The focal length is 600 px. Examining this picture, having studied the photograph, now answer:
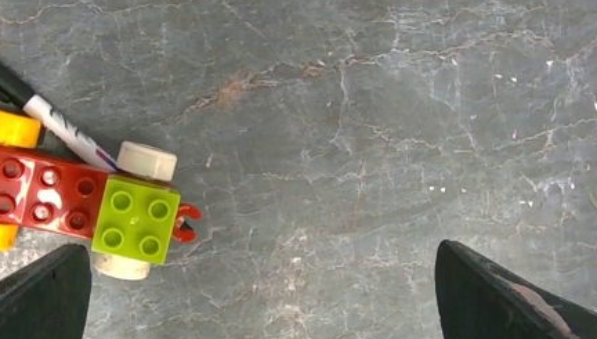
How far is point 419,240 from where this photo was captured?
0.347 m

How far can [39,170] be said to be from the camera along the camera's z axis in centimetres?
25.4

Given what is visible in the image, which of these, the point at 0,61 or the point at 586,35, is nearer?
the point at 0,61

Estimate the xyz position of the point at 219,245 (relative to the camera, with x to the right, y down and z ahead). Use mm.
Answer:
(-42, 40, 312)

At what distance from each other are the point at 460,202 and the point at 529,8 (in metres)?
0.119

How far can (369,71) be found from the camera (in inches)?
12.95

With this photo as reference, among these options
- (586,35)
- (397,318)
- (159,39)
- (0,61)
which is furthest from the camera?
(586,35)

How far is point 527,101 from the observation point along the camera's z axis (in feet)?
1.183

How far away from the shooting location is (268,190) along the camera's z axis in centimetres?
31.7

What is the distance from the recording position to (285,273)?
32.4cm

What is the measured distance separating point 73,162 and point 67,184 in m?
0.012

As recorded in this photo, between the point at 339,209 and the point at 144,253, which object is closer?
the point at 144,253

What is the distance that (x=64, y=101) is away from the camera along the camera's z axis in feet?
0.927

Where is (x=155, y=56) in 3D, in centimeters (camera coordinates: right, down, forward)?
(-7.1, -5.6, 29.4)

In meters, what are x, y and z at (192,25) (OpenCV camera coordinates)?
(-0.053, -0.072, 0.298)

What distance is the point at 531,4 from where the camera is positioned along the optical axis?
0.356 m

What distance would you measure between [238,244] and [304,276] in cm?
4.2

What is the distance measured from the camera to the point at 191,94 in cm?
30.1

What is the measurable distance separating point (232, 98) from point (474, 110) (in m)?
0.142

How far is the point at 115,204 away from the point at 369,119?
0.149 m

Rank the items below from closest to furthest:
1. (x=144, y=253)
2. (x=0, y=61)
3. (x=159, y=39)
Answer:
(x=144, y=253) < (x=0, y=61) < (x=159, y=39)

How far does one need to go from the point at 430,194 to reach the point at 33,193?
0.212 metres

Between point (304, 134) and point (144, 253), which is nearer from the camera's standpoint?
point (144, 253)
